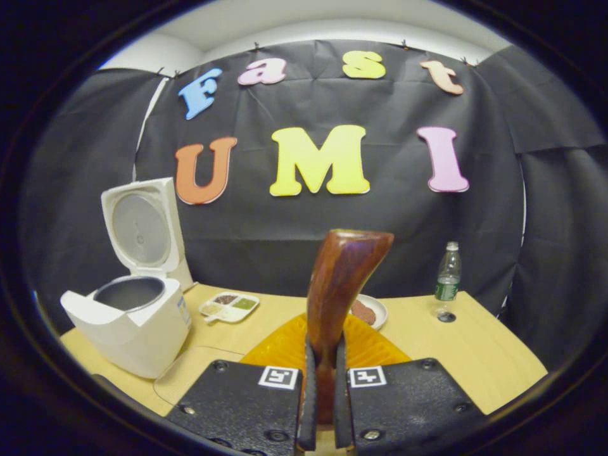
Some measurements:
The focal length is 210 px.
How far from the camera would you say the wooden spoon at (339, 285) is?
[A] 0.009 metres [B] 0.038 metres [C] 0.079 metres [D] 0.018 metres
Answer: C
Order the spot at (346, 374) and the spot at (359, 121) by distance to the camera: which is closest?
[A] the spot at (346, 374) [B] the spot at (359, 121)
Answer: A
How much is the distance from the spot at (359, 121) to the wooden spoon at (339, 285)?
[A] 0.519 metres [B] 0.824 metres
Answer: B
Between the spot at (236, 348) and the spot at (380, 132), which is further from where the shot was taken?
[A] the spot at (380, 132) [B] the spot at (236, 348)
Answer: A
Need depth of the spot at (206, 118) from the camera.
[A] 0.413 metres [B] 2.383 metres [C] 0.741 metres [D] 1.329 metres
Answer: C
Compute the depth of the spot at (235, 297) in camera coordinates.
[A] 0.611 metres [B] 1.029 metres
Answer: A
